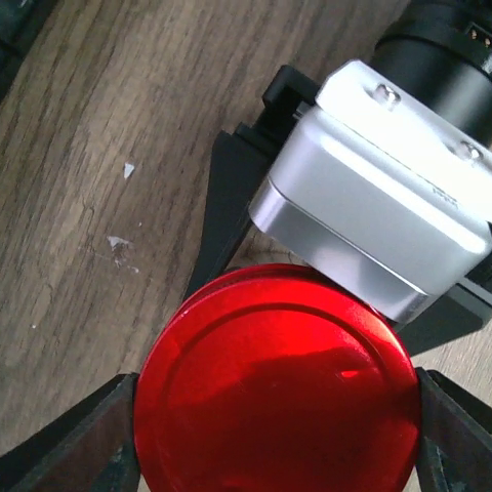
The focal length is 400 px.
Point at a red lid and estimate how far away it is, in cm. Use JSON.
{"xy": [277, 386], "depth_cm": 8.8}
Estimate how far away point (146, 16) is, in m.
0.203
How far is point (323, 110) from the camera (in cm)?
7.6
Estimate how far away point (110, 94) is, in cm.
20.3
